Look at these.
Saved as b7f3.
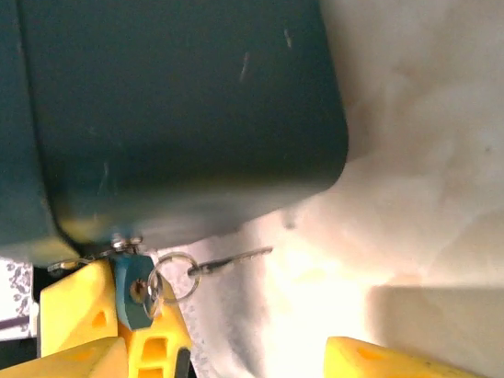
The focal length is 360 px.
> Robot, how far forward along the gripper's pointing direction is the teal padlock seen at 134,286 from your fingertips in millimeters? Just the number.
33
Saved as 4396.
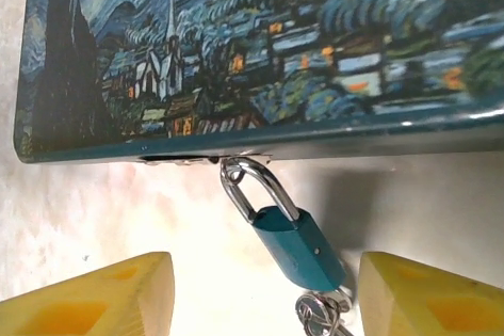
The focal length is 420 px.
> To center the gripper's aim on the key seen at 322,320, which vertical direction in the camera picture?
down
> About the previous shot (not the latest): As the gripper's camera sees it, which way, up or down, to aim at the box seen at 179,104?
up
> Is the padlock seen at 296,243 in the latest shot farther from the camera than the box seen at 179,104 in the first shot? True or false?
True
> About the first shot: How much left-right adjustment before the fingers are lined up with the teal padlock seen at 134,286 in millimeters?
left 31
